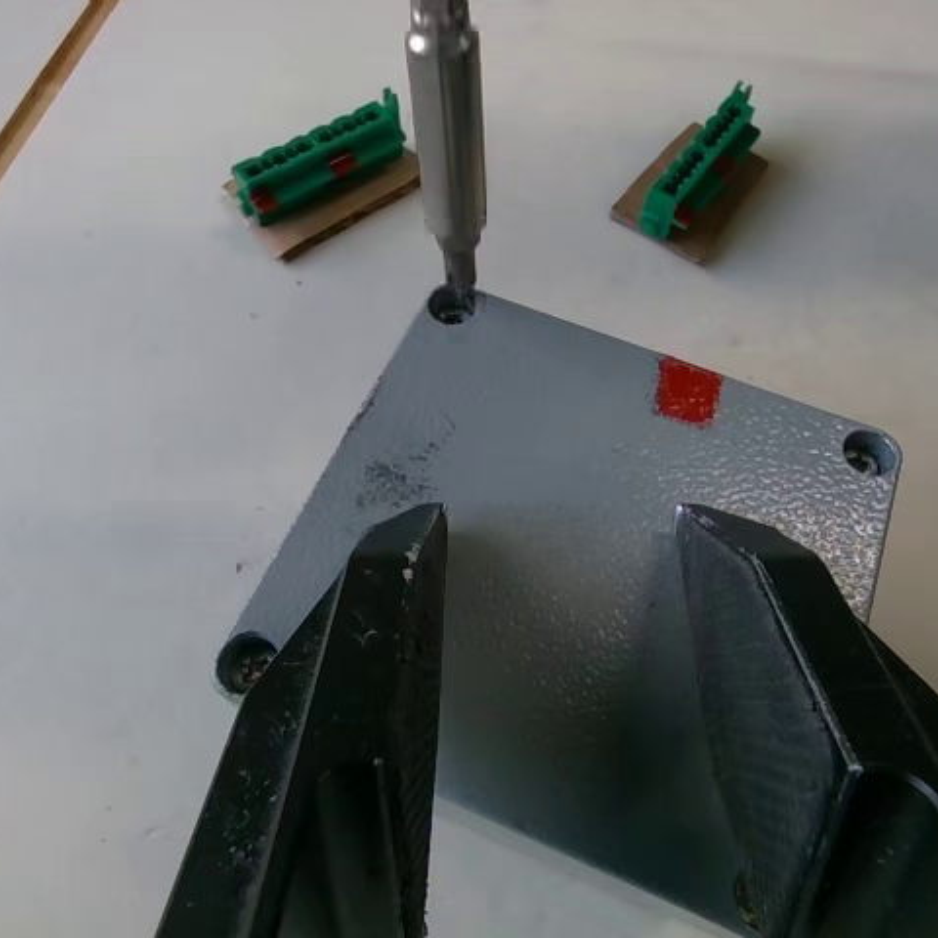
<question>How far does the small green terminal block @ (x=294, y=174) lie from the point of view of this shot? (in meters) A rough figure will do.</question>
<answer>0.18 m.</answer>
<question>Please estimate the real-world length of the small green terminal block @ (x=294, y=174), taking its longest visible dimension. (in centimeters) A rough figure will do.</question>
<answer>5 cm.</answer>
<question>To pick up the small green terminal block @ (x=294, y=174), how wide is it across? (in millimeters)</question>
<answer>14 mm.</answer>
